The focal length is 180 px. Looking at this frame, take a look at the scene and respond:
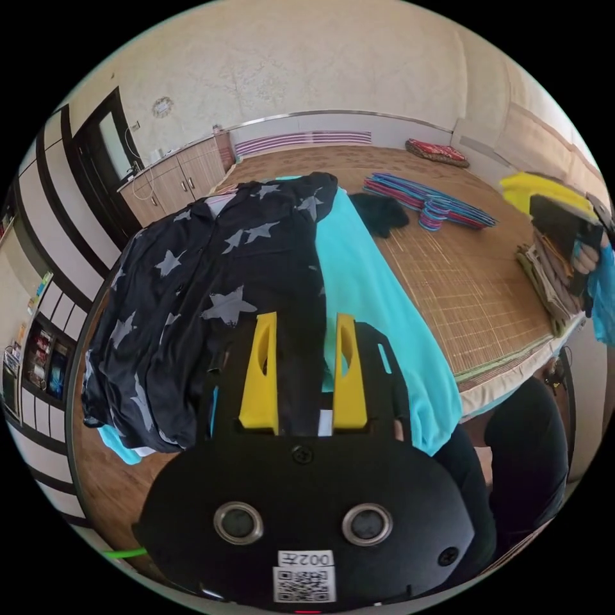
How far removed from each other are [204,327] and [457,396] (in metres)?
0.370

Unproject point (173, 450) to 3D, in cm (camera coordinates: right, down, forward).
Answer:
(-21.0, 21.1, 17.9)

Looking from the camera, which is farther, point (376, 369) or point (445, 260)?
point (445, 260)

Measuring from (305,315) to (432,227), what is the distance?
20.00 inches

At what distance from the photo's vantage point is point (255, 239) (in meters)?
0.328

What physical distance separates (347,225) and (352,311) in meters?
0.187

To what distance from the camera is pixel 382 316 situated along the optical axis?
25.4cm

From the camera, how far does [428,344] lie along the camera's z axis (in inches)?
9.95

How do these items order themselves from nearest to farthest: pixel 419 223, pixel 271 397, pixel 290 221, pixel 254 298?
pixel 271 397
pixel 254 298
pixel 290 221
pixel 419 223

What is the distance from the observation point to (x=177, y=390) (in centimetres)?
16.6

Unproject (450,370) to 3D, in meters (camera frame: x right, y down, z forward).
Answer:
(0.218, 0.090, 0.224)

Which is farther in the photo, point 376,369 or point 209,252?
point 209,252

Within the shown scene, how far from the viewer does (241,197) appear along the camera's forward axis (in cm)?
40.9

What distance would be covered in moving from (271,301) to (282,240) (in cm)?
13.5

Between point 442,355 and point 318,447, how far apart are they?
286 millimetres

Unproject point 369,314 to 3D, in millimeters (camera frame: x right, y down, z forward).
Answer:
(85, 2, 249)

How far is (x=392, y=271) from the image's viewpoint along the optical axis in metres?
0.366

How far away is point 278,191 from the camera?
38.1cm

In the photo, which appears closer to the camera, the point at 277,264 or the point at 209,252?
the point at 277,264

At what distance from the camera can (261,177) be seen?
87.8cm

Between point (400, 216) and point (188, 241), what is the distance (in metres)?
0.562

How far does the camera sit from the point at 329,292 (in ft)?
0.821

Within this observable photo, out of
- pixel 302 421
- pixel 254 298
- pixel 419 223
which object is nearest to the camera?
pixel 302 421
